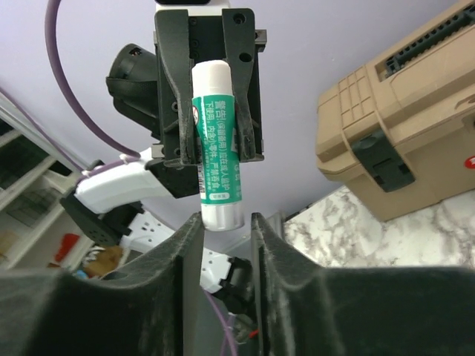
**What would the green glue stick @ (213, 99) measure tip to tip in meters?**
0.074

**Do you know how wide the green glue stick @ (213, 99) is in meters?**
0.016

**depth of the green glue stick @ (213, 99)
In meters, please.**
0.123

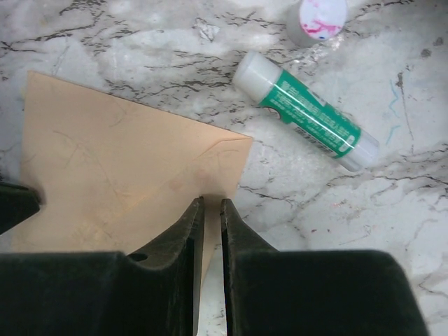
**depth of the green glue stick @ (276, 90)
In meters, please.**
0.118

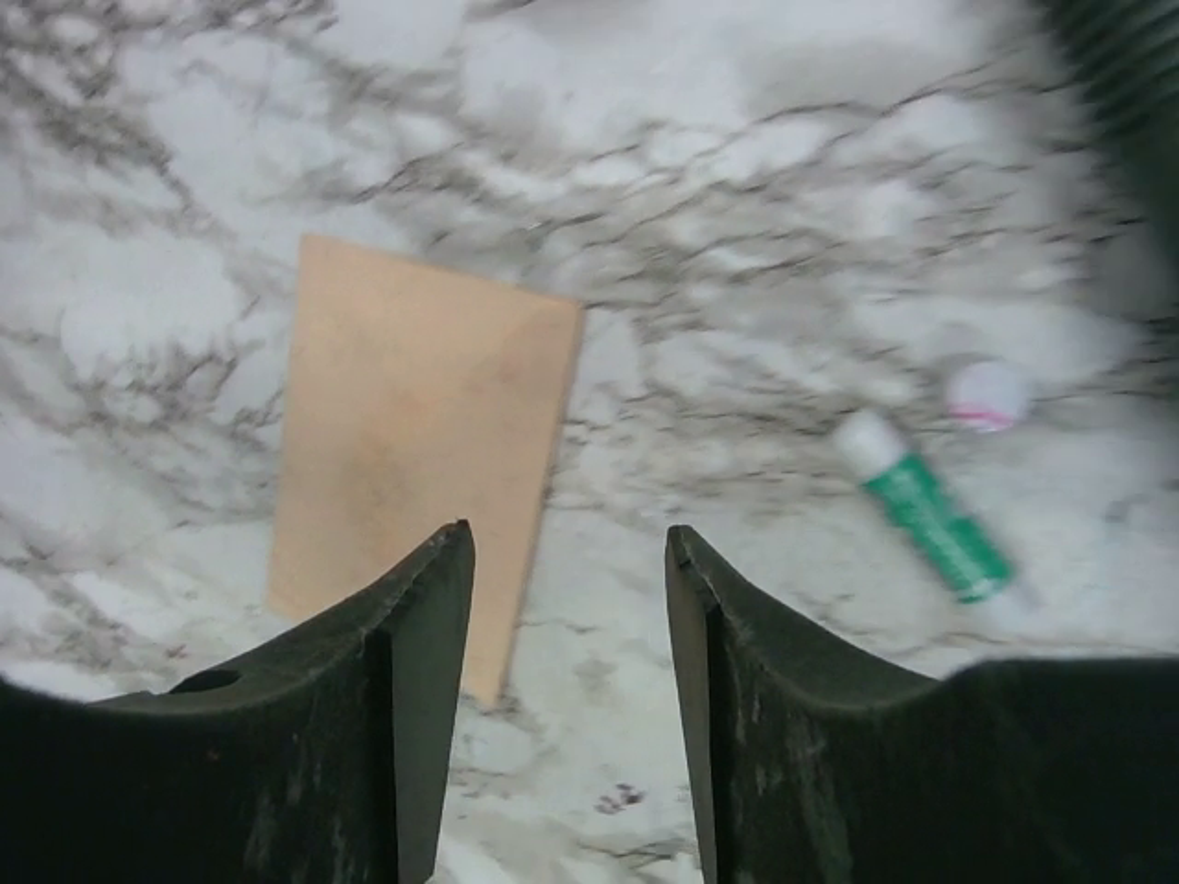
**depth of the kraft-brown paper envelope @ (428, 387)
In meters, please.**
0.265

